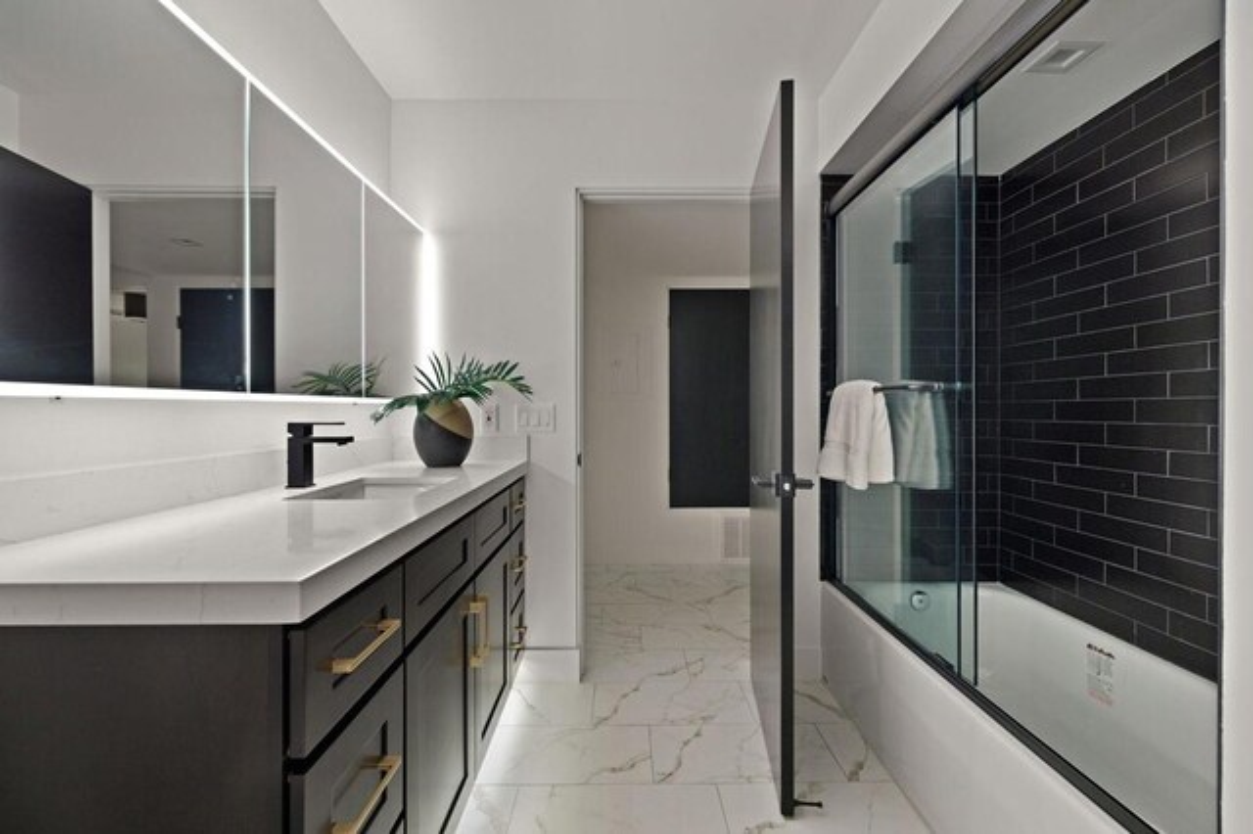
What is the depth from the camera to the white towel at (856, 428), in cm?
227.8
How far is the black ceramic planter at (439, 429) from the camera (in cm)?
225.4
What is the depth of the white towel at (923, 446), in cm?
213.1
